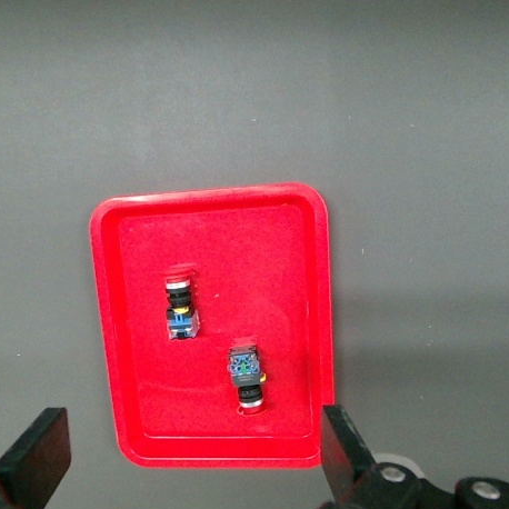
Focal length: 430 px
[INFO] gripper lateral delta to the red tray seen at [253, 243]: Right by 2 inches
